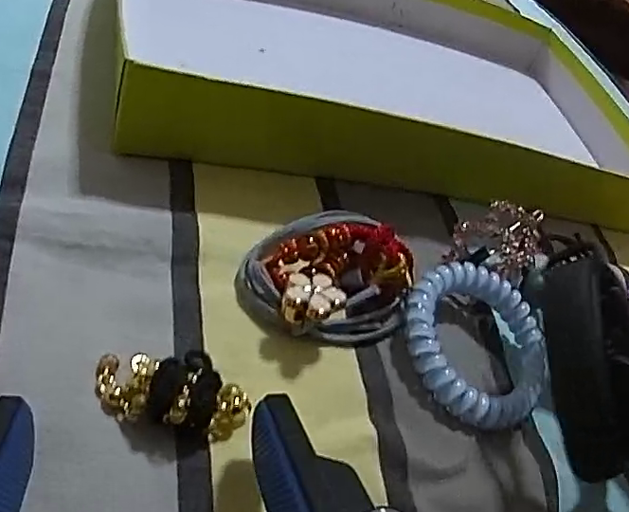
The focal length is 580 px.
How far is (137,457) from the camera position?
11.9 centimetres

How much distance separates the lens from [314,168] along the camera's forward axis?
201 mm

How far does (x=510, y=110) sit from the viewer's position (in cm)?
31.0

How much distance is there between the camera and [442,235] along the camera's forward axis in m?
0.213

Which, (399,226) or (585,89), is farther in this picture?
(585,89)

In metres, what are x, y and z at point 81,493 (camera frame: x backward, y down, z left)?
(-0.109, 0.051, 0.047)

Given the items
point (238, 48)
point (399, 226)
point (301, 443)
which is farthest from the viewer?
point (238, 48)

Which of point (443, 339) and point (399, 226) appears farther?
point (399, 226)

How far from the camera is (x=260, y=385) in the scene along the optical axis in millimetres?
145

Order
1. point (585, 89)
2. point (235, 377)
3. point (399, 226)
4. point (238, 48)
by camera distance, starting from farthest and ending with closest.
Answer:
point (585, 89)
point (238, 48)
point (399, 226)
point (235, 377)

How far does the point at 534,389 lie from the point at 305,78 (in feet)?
0.509

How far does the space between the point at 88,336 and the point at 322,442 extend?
64mm

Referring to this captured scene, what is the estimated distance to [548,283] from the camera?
15.1 cm

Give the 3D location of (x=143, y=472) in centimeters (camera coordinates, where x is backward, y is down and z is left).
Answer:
(-11.8, 4.8, 3.5)

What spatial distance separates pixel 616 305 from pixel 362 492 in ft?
0.310

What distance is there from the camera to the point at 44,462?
10.9 centimetres

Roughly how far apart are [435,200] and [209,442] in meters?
0.135

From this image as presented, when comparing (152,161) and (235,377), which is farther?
(152,161)

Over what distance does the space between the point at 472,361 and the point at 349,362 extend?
1.75 inches

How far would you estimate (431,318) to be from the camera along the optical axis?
6.52 inches

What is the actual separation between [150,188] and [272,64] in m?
0.099

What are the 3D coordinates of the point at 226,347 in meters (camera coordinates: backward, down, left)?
(-0.148, 0.024, 0.022)

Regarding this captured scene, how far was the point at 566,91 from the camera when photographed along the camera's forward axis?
34.6 centimetres
